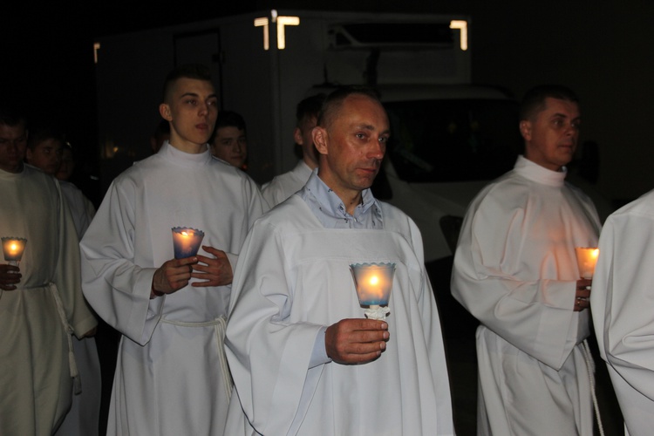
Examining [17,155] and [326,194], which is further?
[17,155]

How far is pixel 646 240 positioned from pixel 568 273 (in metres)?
1.78

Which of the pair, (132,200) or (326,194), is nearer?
(326,194)

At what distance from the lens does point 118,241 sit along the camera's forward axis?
558 cm

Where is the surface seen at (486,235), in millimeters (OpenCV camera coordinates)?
(918, 103, 5734)

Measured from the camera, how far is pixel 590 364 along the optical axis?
5.56 metres

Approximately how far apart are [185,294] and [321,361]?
6.45ft

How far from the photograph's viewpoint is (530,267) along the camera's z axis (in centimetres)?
564

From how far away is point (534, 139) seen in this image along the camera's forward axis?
19.5 ft

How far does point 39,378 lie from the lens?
633 centimetres

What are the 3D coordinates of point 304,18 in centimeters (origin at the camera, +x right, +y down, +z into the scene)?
(-26, -231, 1151)

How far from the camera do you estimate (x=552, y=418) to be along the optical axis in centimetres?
548

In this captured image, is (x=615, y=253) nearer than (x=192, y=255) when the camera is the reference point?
Yes

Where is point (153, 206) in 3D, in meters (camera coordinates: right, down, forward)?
(-0.98, -0.07, 5.61)

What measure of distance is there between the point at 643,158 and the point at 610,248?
13.4 m

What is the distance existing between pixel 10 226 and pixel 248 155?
5.50 metres

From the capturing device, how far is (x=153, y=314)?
17.9 ft

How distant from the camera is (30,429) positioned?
20.2ft

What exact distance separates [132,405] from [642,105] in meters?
13.3

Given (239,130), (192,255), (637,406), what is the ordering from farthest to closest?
(239,130) > (192,255) > (637,406)

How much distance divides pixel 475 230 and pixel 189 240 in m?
1.73

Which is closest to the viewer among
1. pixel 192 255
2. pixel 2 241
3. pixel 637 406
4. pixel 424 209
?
pixel 637 406

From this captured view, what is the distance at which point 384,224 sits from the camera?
417 cm
